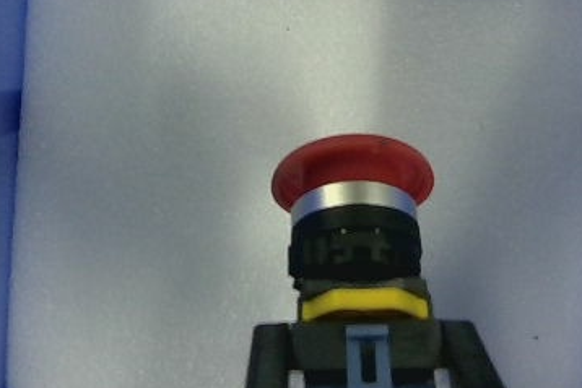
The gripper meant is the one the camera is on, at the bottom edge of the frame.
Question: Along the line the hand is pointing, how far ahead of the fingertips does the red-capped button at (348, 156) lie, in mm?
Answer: about 7 millimeters

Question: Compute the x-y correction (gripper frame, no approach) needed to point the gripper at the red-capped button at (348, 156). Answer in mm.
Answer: 3 millimeters to the left, then 45 millimeters up

